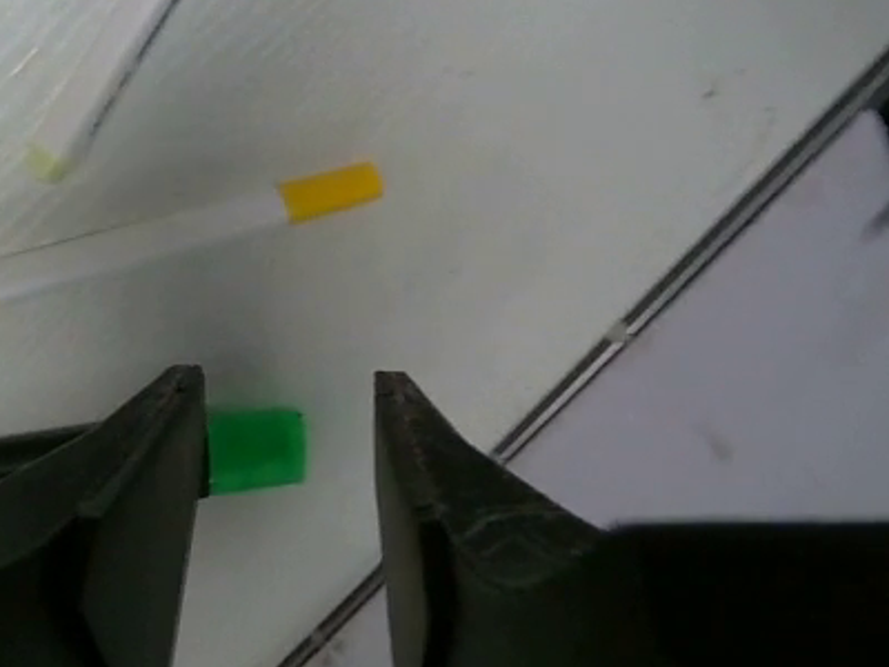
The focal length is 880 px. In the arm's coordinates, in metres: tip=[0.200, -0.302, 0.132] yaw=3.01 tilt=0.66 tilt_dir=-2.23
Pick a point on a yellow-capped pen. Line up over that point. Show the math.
Yellow-capped pen: at (305, 198)
Going straight down, the gripper lands at: (157, 228)
Gap right in the image ≈ 0.043 m
Gap up in the image ≈ 0.007 m
Image right, in the arm's axes = (cos(yaw), sin(yaw)) = (cos(3.01), sin(3.01)) = (-0.991, 0.131)
Image up, in the arm's axes = (-sin(yaw), cos(yaw)) = (-0.131, -0.991)
Move = gap right · image right + gap up · image up = 0.043 · (-0.991, 0.131) + 0.007 · (-0.131, -0.991) = (-0.044, -0.001) m
Target = tip + move = (0.200, -0.302) + (-0.044, -0.001) = (0.156, -0.303) m
Distance to move = √((-0.044)² + (-0.001)²) = 0.044 m
Lined up to begin with (within 0.02 m)? 0.044 ≥ 0.02, so no
